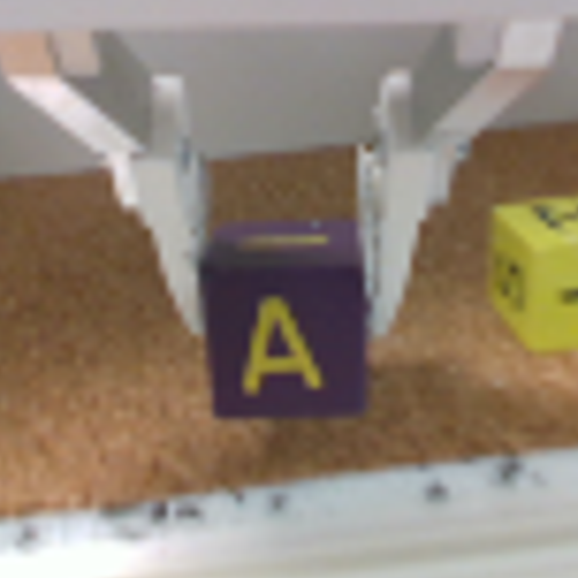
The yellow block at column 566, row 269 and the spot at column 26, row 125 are 0.322 m apart.
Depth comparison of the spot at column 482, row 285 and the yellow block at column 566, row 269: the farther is the spot at column 482, row 285.
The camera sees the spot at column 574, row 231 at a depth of 0.220 m.
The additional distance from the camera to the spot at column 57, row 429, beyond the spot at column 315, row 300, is 0.046 m.
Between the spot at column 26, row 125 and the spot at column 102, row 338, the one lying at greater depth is the spot at column 26, row 125.
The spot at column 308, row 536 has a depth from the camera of 0.189 m.
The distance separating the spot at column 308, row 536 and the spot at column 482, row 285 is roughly 0.122 m.
